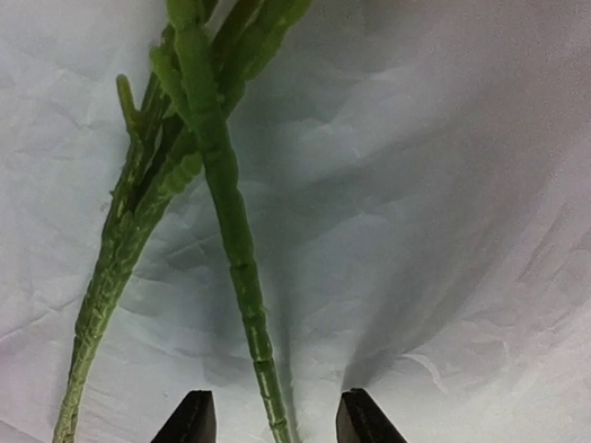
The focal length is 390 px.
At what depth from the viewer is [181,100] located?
6.8 centimetres

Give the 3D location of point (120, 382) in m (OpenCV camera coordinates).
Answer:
(-0.058, 0.055, 0.114)

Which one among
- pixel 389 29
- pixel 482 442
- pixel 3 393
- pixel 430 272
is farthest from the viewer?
pixel 3 393

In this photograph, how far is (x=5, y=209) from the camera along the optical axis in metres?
0.090

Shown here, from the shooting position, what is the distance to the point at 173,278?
0.092m

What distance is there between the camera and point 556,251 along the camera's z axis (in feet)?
0.253

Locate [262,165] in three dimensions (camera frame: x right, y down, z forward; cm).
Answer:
(-0.7, -1.1, 7.7)

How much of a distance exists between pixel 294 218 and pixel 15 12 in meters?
0.083

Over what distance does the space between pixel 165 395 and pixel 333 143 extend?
3.76 inches

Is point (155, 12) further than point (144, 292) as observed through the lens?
No

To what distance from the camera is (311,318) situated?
3.61 inches

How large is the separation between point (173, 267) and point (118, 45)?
0.172 feet

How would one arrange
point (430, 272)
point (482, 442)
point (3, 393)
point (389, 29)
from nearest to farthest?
point (389, 29)
point (430, 272)
point (482, 442)
point (3, 393)

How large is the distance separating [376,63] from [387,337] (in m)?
0.063

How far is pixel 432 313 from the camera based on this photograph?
0.287 ft

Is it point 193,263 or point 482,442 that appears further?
point 482,442

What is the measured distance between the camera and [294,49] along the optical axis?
0.066m

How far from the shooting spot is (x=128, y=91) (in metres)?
0.072

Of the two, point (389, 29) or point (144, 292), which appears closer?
point (389, 29)

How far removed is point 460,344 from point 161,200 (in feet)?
0.264

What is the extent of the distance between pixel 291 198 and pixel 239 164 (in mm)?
13

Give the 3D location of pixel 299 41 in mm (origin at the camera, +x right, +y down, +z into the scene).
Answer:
(1, -33, 66)

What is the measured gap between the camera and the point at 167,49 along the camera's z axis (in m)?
0.067
